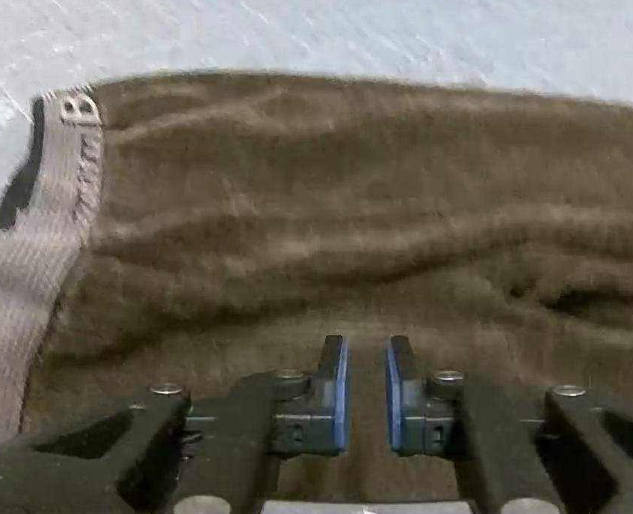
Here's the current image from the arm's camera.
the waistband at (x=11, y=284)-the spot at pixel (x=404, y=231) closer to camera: The waistband at (x=11, y=284).
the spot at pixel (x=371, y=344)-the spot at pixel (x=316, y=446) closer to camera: The spot at pixel (x=316, y=446).
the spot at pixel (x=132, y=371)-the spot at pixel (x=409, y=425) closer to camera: The spot at pixel (x=409, y=425).
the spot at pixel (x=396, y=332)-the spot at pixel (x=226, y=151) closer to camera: The spot at pixel (x=396, y=332).
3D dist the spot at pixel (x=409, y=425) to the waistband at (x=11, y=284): 177 millimetres.
